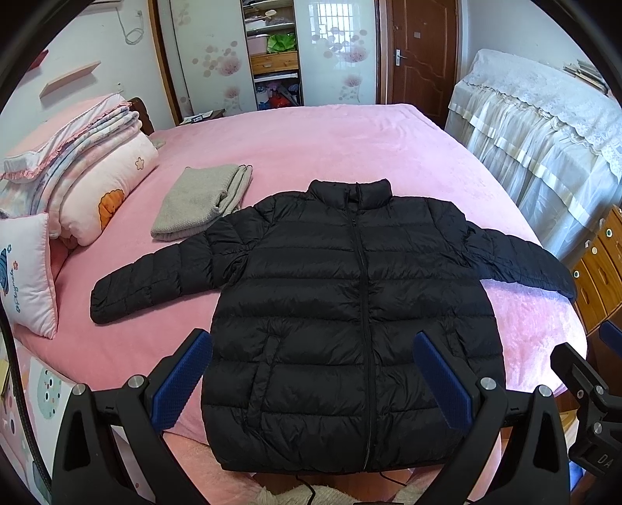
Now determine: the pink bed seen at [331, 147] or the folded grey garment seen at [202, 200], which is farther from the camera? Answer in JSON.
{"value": "pink bed"}

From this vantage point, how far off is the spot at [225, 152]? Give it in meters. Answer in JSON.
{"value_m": 0.927}

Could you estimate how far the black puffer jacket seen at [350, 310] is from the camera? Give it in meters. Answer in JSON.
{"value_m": 0.365}

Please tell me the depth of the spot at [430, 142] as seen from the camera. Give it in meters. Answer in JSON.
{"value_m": 0.800}

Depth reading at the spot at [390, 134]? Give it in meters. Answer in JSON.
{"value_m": 0.872}

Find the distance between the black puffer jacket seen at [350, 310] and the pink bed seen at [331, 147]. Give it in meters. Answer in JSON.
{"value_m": 0.676}

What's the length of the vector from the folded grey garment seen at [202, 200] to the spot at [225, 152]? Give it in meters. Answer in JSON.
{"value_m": 0.480}

